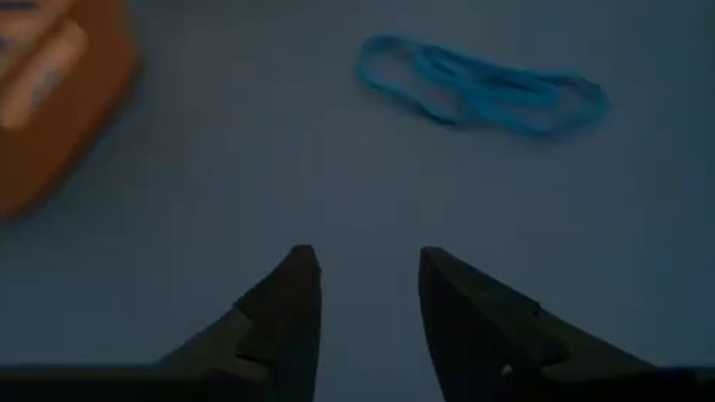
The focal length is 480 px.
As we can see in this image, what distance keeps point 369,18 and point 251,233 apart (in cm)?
14.0

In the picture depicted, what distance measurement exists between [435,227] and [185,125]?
13.4 cm

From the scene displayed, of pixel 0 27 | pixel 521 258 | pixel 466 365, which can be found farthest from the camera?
pixel 0 27

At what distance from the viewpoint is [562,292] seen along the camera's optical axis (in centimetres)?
22.3

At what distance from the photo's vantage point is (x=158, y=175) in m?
0.226

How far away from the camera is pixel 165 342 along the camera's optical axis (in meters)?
0.200

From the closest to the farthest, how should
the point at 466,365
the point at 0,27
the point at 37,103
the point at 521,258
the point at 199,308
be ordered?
the point at 466,365 < the point at 37,103 < the point at 199,308 < the point at 521,258 < the point at 0,27

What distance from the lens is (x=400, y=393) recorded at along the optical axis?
201 mm

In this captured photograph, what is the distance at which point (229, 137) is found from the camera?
23.6 cm

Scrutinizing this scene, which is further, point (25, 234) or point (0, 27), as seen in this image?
point (0, 27)

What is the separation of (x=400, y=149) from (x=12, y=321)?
0.193 m

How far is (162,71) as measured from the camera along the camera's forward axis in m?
0.247

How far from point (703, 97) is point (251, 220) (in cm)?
25.0

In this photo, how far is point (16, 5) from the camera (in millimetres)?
251

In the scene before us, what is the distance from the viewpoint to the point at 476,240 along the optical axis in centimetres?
22.8

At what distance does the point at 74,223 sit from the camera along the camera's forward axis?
215 mm

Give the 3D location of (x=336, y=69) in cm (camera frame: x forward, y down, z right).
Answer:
(25.6, -7.1, -1.1)

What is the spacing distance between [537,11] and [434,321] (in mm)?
245

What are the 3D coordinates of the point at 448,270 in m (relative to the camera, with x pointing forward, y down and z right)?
(0.094, 0.013, 0.017)

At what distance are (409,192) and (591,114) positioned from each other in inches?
4.28

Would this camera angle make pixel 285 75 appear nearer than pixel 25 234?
No

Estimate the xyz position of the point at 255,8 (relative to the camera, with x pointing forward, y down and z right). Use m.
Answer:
(0.266, -0.110, -0.058)

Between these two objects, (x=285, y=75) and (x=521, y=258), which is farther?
(x=285, y=75)
